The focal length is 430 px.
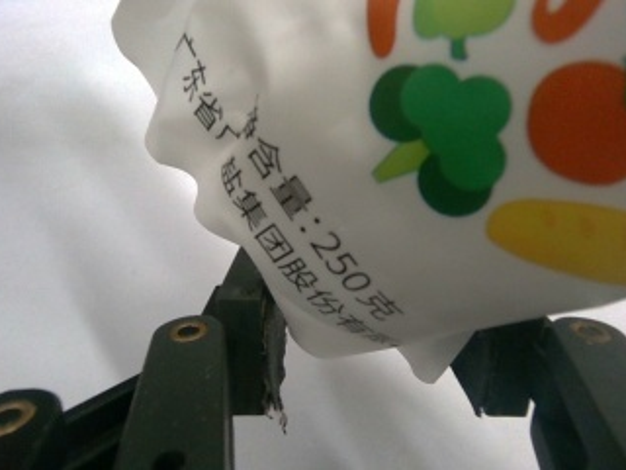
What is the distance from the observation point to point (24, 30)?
27.2cm

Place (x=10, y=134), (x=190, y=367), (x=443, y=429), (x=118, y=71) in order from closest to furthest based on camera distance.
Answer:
(x=190, y=367) → (x=443, y=429) → (x=10, y=134) → (x=118, y=71)

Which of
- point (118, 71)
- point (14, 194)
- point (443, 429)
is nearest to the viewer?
point (443, 429)

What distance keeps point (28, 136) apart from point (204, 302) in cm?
12.8

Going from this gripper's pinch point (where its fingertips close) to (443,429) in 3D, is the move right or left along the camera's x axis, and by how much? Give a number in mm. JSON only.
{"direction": "right", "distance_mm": 26}

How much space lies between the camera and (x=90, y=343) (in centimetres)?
13.1

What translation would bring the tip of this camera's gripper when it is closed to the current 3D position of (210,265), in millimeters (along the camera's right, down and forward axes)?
(-49, 5, 43)

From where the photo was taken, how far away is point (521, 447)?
12.0 cm

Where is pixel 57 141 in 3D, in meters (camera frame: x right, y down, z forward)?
(-0.116, -0.043, 0.196)

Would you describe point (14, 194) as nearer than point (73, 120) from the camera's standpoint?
Yes

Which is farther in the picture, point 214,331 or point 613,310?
point 613,310

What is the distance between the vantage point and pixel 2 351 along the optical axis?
0.127 metres

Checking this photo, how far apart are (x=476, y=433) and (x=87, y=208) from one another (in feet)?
0.524

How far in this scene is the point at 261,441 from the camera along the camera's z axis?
0.116m

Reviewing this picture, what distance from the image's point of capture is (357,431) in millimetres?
120

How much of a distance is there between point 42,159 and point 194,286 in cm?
10.0

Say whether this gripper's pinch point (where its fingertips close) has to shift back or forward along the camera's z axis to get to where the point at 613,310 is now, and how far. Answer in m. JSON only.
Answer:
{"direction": "forward", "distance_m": 0.045}

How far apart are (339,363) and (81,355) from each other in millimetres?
78

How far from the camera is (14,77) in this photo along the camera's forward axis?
23.2 centimetres

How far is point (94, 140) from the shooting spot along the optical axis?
199mm

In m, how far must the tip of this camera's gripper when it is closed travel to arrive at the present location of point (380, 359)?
0.042

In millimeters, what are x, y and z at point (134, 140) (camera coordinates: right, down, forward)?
(-84, -45, 202)

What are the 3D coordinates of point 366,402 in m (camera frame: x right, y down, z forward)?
(0.016, 0.050, 0.126)

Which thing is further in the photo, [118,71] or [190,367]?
[118,71]

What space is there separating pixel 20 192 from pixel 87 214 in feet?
0.102

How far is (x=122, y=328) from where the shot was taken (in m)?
0.135

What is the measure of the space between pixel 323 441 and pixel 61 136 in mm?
178
